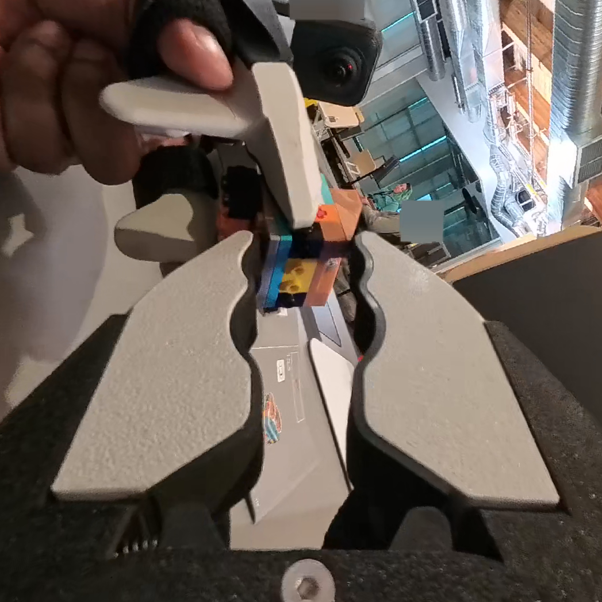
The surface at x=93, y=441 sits 7.1 centimeters from the camera.
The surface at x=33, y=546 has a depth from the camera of 6.0 centimeters.
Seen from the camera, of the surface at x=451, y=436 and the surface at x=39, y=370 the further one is the surface at x=39, y=370.
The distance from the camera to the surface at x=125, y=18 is 16.4 centimeters.
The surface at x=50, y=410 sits 7.5 centimeters from the camera.
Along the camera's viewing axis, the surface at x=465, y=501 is 6.5 centimeters out.
